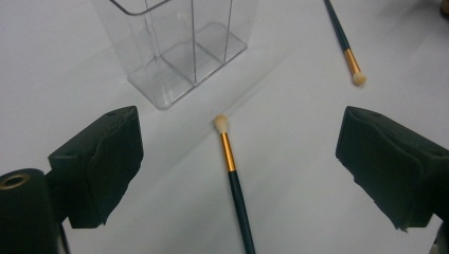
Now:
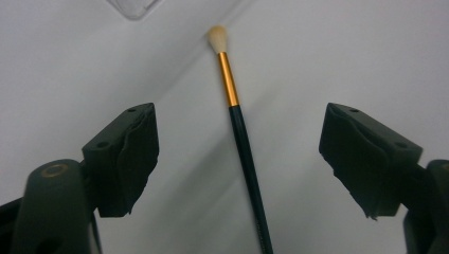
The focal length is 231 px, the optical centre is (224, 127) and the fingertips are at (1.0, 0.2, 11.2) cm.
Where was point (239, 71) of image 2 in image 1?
[237, 146]
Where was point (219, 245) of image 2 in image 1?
out of view
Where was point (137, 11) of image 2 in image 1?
[166, 104]
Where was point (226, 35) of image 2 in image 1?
[227, 121]
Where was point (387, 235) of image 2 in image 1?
out of view
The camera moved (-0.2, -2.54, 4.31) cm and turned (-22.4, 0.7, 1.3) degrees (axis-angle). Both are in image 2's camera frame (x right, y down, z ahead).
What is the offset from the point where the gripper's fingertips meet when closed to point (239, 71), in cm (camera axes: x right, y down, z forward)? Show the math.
In image 1: (237, 146)
Lens distortion: small
Corrected for the turn = (237, 146) rotated by (22.4, -0.7, -1.3) degrees = (234, 53)
Shift in y = 53 - 71 = -18 px
Pixels from centre = 53 - 127 = -74 px
Depth = (focal length * move down - pixels from centre * move ahead) / shift = (231 * (-2.54) - (-74) * 4.31) / (-18) = (-586.74 - (-318.94)) / (-18) = -267.8 / (-18) = 14.9 cm
Right of the camera = (x - centre x) * depth / focal length = (239 - 224) * 14.9 / 231 = 1.0 cm
Down from the camera = (y - centre y) * depth / focal length = (71 - 127) * 14.9 / 231 = -3.6 cm
From the fingertips = (right, down, depth) - fingertips = (1.0, -3.6, 14.9) - (1.0, 0.2, 11.2) = (0.0, -3.8, 3.7) cm
Between the fingers? no
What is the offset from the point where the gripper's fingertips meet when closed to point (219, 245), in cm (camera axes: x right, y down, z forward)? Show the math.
In image 1: out of view, so can't triangulate
Depth: about 14.0 cm
Right of the camera = (x - centre x) * depth / focal length = (219 - 224) * 14.0 / 231 = -0.3 cm
Down from the camera = (y - centre y) * depth / focal length = (245 - 127) * 14.0 / 231 = 7.2 cm
From the fingertips = (right, down, depth) - fingertips = (-0.3, 7.2, 14.0) - (1.0, 0.2, 11.2) = (-1.3, 7.0, 2.8) cm
Between the fingers? no
